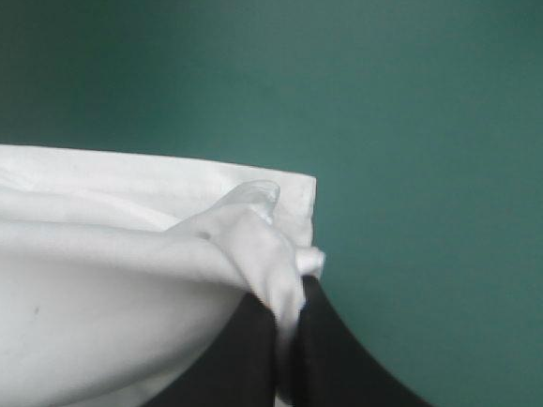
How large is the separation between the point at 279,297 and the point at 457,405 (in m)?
0.19

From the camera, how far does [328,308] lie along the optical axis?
0.330ft

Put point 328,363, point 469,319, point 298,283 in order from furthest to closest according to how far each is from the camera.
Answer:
point 469,319 → point 298,283 → point 328,363

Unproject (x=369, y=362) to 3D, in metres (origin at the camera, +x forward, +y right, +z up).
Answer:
(0.080, 0.017, -0.027)

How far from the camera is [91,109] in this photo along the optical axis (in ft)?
0.91

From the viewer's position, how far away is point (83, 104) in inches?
10.89

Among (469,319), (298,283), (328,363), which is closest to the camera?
(328,363)

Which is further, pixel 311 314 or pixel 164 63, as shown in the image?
pixel 164 63

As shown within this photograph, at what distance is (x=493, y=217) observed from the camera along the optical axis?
260mm

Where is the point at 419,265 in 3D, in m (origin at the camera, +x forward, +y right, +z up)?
(0.257, 0.082, -0.034)

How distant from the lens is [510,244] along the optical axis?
25.8cm

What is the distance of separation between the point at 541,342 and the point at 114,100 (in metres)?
0.27

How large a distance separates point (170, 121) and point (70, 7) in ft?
0.32

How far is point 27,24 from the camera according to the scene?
286mm

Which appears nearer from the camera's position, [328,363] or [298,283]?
[328,363]

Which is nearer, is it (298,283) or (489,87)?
(298,283)

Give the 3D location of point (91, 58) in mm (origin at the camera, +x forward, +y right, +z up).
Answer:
(282, -109, 88)

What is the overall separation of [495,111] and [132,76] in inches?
8.54

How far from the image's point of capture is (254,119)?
0.897 feet

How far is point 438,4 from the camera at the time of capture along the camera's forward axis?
0.930 ft

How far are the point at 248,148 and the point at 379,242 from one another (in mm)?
92

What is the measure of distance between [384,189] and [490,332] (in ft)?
0.31

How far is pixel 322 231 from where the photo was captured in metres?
0.26
